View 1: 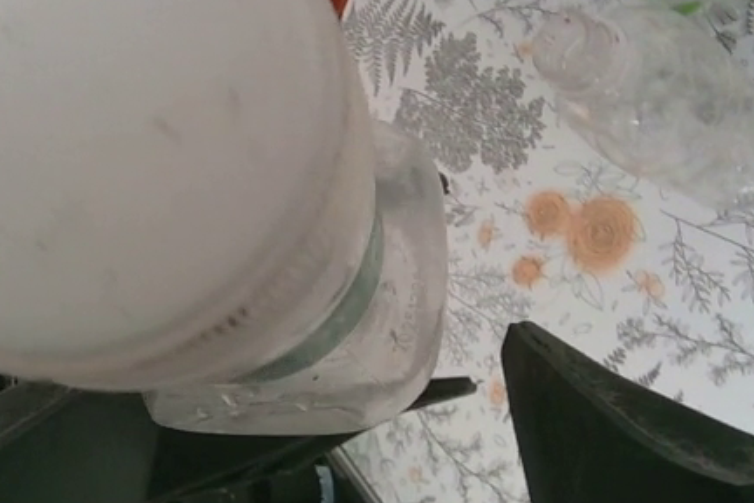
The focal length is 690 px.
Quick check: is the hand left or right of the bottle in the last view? left
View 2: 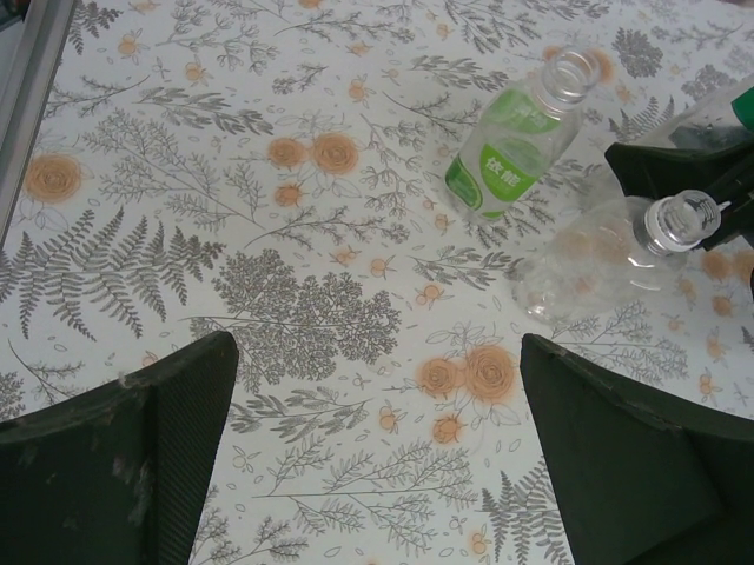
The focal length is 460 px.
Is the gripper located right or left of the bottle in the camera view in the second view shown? left
